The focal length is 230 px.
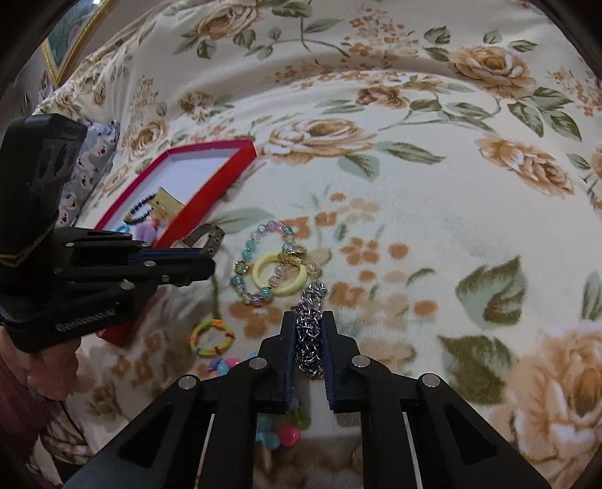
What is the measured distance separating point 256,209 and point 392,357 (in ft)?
0.557

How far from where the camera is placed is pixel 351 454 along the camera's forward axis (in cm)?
8.2

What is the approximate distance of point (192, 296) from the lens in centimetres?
16.9

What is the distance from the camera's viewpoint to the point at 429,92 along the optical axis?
27.2 centimetres

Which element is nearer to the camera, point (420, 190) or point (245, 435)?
point (245, 435)

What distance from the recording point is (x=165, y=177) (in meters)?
0.324

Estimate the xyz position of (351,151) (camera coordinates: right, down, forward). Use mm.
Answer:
(48, -112, 223)

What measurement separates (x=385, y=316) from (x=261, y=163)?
0.220 m

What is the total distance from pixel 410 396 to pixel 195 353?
13.2 cm

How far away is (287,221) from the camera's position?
192 mm

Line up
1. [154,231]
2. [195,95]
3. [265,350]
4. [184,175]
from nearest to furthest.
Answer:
[265,350] → [154,231] → [184,175] → [195,95]

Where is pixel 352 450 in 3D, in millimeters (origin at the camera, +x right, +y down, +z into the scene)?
(23, 95, 83)

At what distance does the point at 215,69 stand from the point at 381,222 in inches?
21.00

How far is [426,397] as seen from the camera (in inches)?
2.24

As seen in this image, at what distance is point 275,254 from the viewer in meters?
0.175

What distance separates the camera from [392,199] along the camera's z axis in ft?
0.573

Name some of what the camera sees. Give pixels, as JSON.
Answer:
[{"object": "silver chain", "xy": [310, 339]}, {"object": "yellow ring", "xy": [277, 274]}, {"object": "beaded bracelet", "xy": [245, 263]}]

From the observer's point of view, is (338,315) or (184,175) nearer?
(338,315)
